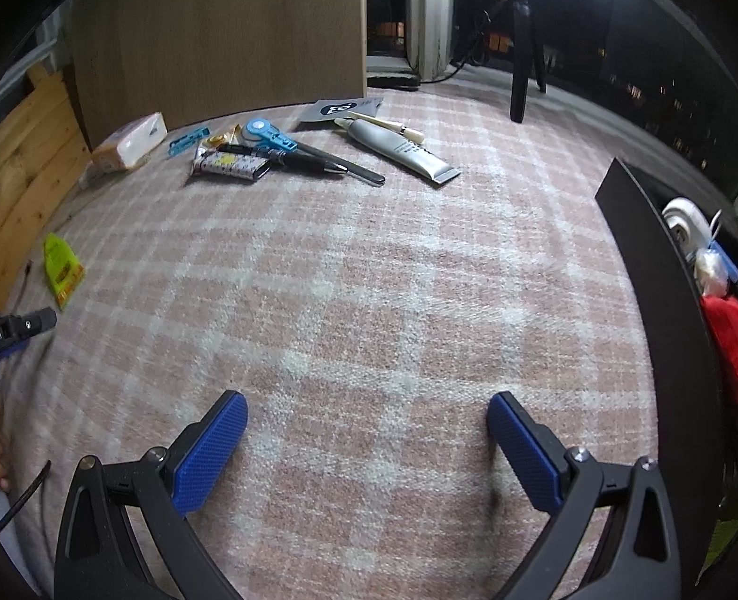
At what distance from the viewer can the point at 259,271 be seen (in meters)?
0.146

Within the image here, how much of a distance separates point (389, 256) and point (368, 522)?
0.405ft

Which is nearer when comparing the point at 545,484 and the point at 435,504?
the point at 545,484

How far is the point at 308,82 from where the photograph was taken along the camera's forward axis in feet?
0.819

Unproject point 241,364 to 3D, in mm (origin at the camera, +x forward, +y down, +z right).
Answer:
(120, 29, -58)

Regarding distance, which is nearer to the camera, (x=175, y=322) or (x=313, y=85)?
(x=175, y=322)

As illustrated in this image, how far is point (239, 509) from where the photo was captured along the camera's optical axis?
0.086 m

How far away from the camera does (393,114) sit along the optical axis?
0.793 ft

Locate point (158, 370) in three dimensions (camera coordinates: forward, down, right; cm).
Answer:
(11.8, 3.6, -11.0)

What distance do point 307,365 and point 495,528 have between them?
0.106m

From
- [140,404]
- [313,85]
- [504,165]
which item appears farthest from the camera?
[313,85]

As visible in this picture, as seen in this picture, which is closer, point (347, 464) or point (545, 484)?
point (545, 484)

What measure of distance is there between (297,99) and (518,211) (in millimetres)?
267

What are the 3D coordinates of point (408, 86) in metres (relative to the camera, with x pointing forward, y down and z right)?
(0.279, -0.259, 0.049)

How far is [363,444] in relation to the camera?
0.333ft

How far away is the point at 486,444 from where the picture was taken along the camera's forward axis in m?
0.098

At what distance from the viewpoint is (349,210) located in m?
0.167

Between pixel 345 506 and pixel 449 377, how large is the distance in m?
0.067

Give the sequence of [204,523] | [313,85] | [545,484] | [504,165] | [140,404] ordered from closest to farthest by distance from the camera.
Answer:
[545,484] → [204,523] → [140,404] → [504,165] → [313,85]

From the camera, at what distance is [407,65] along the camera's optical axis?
0.313 meters

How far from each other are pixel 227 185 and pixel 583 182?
0.299m

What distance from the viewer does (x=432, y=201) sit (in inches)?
6.67

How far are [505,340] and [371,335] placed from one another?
2.43 inches
